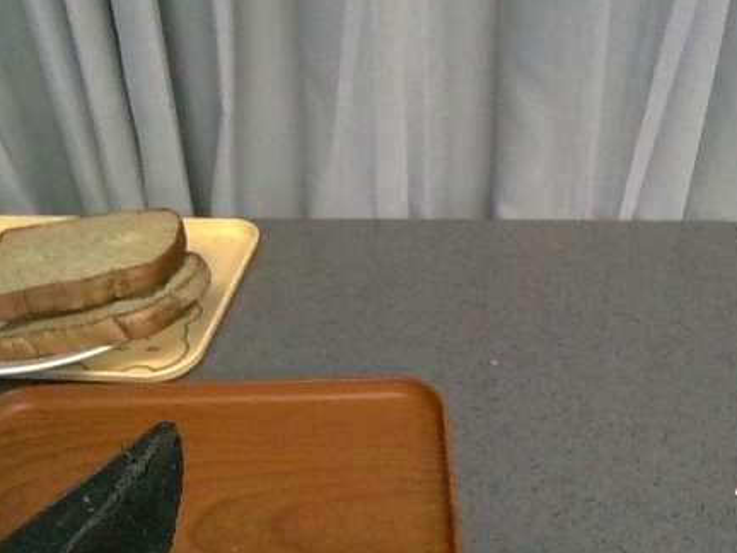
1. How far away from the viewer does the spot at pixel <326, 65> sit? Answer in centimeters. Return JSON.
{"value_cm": 59.5}
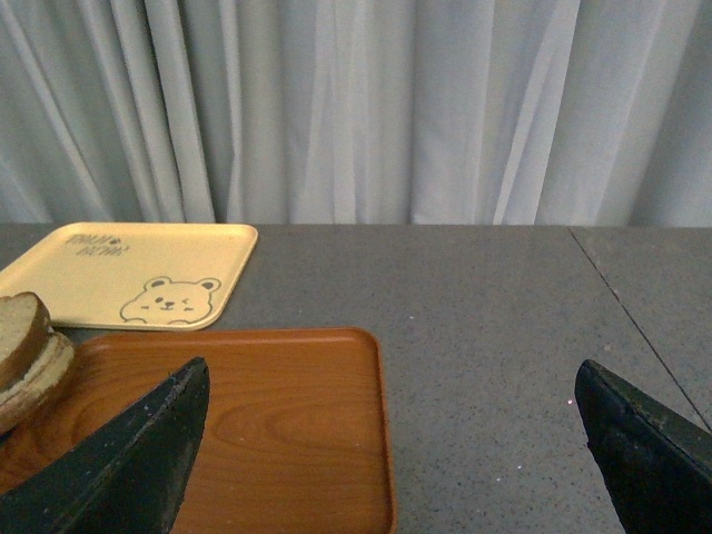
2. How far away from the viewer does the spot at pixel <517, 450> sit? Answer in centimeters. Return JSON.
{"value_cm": 35.2}
